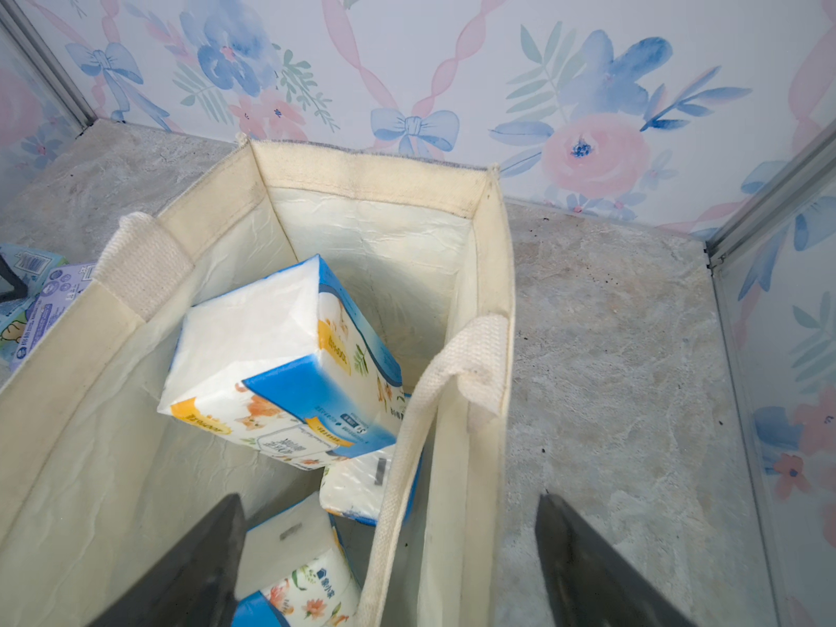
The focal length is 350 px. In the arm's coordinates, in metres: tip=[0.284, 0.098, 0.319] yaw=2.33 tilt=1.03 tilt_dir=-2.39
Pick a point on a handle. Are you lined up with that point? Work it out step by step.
Handle: at (466, 353)
Spot straight below the gripper: (399, 523)
Error right in the image ≈ 0.027 m
Error up in the image ≈ 0.056 m
Image right, in the arm's axes = (cos(yaw), sin(yaw)) = (cos(2.33), sin(2.33)) = (-0.688, 0.725)
Image up, in the arm's axes = (-sin(yaw), cos(yaw)) = (-0.725, -0.688)
Move = error right · image right + error up · image up = 0.027 · (-0.688, 0.725) + 0.056 · (-0.725, -0.688) = (-0.059, -0.019) m
New position = tip + move = (0.284, 0.098) + (-0.059, -0.019) = (0.225, 0.079) m
Length of the move = √((-0.059)² + (-0.019)²) = 0.062 m
Lined up (within 0.02 m)? 0.062 ≥ 0.02, so no
